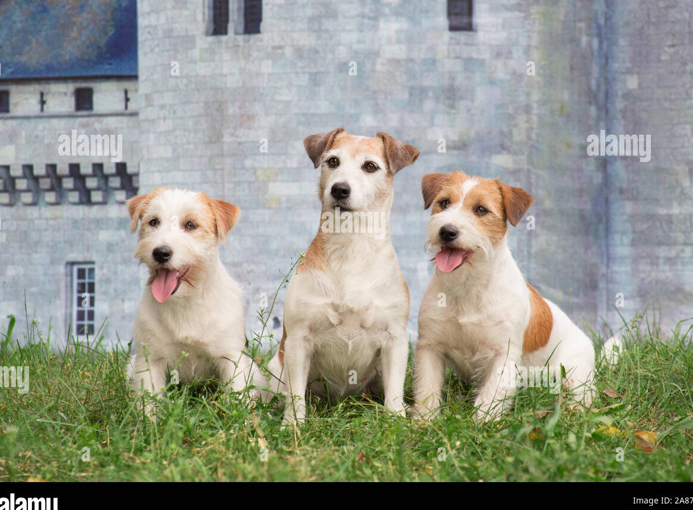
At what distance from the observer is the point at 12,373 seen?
513cm

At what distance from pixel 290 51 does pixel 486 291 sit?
37.4 feet

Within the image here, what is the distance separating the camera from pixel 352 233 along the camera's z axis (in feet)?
13.8

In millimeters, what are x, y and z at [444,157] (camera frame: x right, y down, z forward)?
(1885, -1891, 14504)

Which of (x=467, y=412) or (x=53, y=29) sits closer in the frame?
(x=467, y=412)

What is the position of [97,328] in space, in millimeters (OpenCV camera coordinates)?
(-5623, 1649, 17063)

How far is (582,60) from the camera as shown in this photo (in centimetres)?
1590

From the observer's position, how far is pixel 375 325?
4.19m

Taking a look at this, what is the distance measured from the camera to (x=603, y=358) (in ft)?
17.8

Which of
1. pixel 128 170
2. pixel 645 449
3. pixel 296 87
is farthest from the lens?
pixel 128 170

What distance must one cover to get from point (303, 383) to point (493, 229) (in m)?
1.39

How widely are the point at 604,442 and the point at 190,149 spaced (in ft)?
41.3

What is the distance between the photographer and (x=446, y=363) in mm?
4596

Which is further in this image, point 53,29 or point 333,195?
point 53,29

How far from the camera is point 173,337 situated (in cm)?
424

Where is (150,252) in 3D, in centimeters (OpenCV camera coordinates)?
(-106, -2, 407)

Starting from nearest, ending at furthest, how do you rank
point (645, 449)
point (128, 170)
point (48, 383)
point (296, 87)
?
point (645, 449) → point (48, 383) → point (296, 87) → point (128, 170)

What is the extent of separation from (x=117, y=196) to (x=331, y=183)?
48.5 ft

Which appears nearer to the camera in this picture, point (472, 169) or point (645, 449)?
point (645, 449)

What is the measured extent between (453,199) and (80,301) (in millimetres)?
16188

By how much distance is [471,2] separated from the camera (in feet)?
49.7

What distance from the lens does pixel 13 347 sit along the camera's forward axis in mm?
6080
